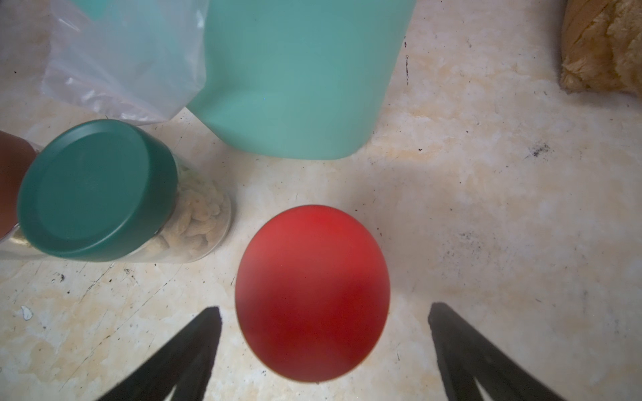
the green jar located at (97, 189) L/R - left
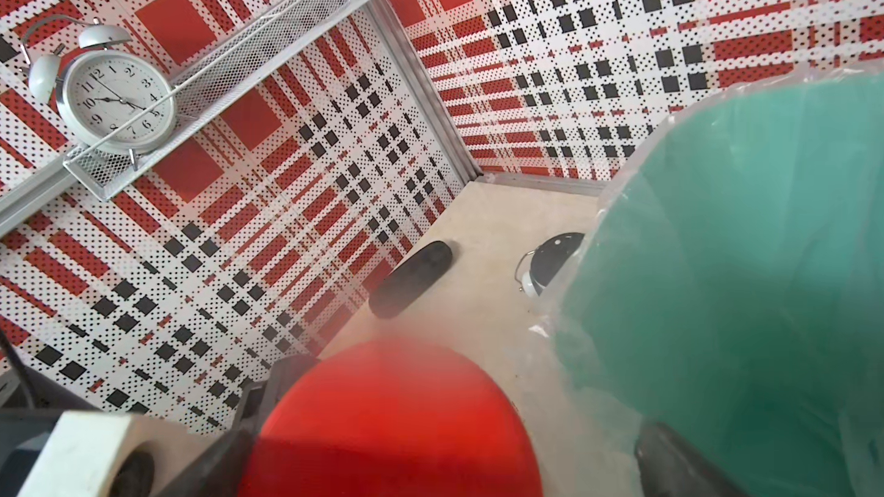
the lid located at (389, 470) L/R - left
